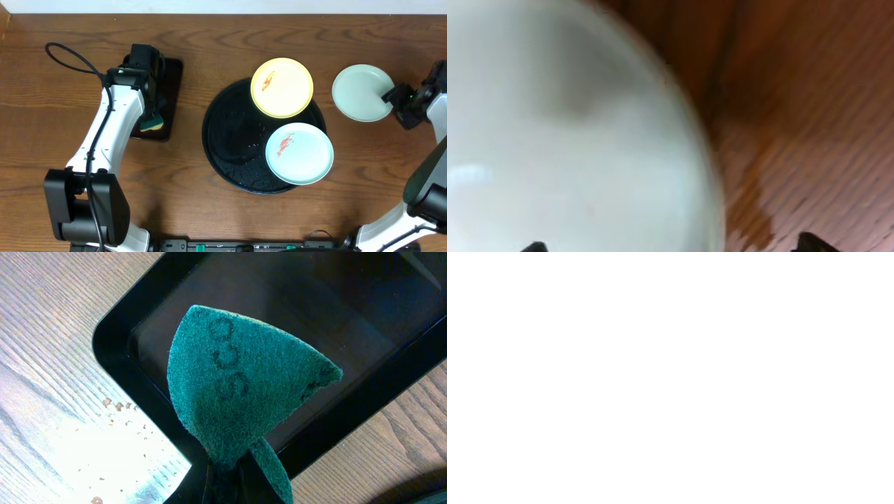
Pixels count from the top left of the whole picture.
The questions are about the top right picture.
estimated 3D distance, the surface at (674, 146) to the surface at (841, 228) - 2.6in.
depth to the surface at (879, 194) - 4.7in.
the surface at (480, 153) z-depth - 6.1in.
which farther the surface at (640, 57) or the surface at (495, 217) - The surface at (495, 217).
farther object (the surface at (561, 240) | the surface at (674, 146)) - The surface at (561, 240).
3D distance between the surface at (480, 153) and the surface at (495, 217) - 1.2in.
